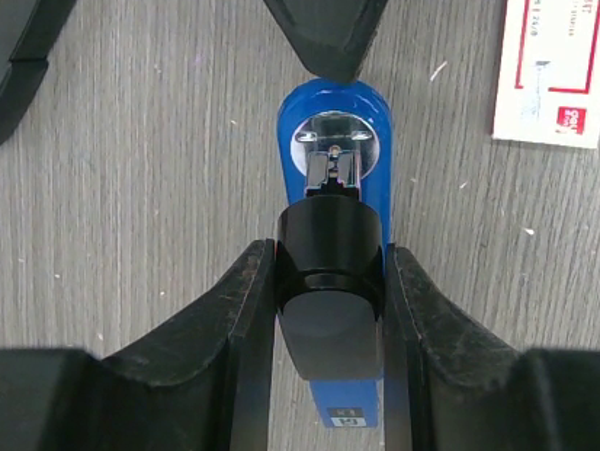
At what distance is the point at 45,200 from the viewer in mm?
325

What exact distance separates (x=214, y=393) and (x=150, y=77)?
243 millimetres

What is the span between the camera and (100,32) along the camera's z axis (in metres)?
0.286

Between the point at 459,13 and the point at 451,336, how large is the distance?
0.174 m

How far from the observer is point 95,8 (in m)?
0.284

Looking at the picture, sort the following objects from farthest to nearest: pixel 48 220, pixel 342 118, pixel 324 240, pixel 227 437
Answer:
pixel 48 220
pixel 342 118
pixel 324 240
pixel 227 437

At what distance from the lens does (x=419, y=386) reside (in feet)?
0.225

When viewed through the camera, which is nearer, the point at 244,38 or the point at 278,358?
the point at 244,38

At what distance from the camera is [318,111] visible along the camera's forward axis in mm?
168

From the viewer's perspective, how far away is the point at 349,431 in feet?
0.944

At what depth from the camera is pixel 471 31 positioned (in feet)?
0.724

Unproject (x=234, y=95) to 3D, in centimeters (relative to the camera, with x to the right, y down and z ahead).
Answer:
(-3.1, -6.1, 26.7)

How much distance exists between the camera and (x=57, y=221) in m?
0.326

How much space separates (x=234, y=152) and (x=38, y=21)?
11.4 centimetres

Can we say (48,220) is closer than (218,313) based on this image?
No

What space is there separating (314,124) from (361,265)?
0.054 metres

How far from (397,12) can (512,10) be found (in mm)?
48

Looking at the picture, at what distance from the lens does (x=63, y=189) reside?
1.046 ft

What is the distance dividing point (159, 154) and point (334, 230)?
179mm

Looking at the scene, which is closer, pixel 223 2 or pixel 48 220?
pixel 223 2

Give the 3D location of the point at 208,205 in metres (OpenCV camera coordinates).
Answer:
(-0.045, -0.010, 0.286)

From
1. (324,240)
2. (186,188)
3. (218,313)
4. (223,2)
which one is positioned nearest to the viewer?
(218,313)

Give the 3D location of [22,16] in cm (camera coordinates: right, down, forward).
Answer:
(-13.2, -9.9, 27.1)
